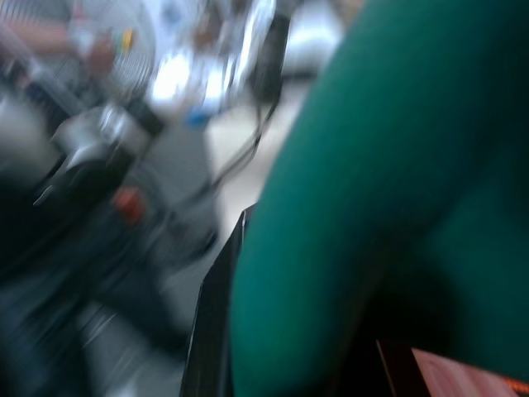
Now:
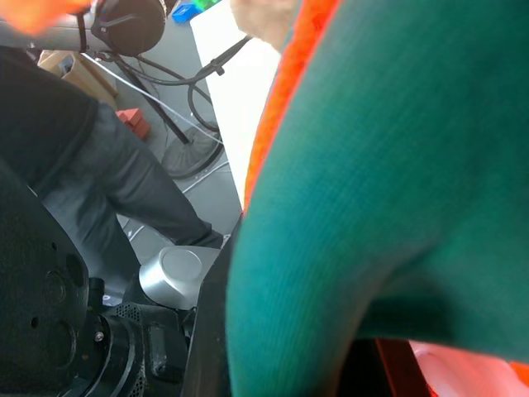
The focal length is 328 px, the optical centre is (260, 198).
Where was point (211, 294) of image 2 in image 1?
on the gripper
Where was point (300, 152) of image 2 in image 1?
moved
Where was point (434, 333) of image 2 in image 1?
on the gripper
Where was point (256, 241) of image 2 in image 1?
moved
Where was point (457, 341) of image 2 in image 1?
on the gripper
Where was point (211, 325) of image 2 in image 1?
on the gripper
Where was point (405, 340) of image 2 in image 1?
on the gripper
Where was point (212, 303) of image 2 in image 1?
on the gripper
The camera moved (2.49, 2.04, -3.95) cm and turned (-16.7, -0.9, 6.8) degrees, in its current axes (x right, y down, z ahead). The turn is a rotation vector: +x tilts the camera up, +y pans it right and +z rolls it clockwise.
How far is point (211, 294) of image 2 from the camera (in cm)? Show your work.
Match in image 1: it moves with the camera, so can't triangulate
Depth ≈ 6.6 cm
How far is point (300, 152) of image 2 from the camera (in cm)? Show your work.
Match in image 1: it moved, so can't triangulate
Depth ≈ 4.9 cm
